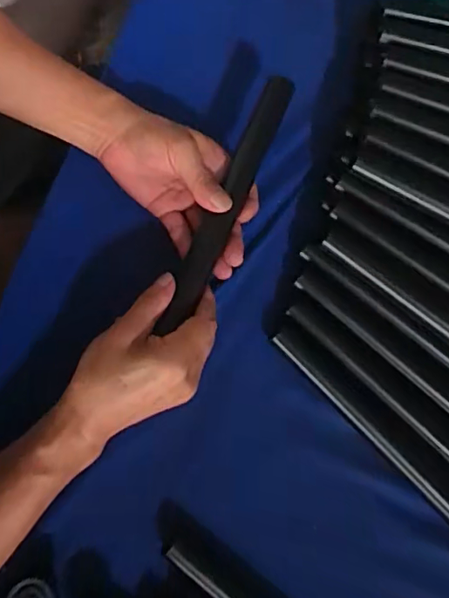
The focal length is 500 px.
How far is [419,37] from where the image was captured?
18.12 inches

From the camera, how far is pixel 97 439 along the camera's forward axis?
1.223 ft

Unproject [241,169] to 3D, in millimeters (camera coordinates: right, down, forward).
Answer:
(12, -114, 432)

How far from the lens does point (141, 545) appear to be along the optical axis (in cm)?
41.9

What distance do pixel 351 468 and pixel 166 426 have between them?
0.522ft

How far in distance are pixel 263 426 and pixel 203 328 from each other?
120 millimetres

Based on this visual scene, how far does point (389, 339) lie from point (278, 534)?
0.183 meters

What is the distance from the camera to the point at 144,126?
40.0 centimetres

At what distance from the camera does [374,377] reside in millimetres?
470

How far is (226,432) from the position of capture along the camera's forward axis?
44.6 cm

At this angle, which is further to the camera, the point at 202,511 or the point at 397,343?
the point at 397,343

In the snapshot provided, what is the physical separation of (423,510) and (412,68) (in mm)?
374

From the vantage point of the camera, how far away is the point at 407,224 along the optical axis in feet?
1.517

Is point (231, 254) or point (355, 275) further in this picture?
point (355, 275)

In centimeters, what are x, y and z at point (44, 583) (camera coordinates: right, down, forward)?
(-13.6, 20.6, 39.2)

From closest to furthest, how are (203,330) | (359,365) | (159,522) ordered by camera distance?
(203,330)
(159,522)
(359,365)

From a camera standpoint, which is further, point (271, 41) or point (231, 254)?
point (271, 41)

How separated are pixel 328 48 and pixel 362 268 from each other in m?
0.234

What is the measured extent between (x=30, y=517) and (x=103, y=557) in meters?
0.073

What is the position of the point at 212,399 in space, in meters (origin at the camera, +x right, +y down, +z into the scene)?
(-0.015, 0.081, 0.450)

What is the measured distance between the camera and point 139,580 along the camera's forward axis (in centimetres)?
41.1

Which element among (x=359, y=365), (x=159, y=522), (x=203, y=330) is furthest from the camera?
(x=359, y=365)

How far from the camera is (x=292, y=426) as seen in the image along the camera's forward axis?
0.463m
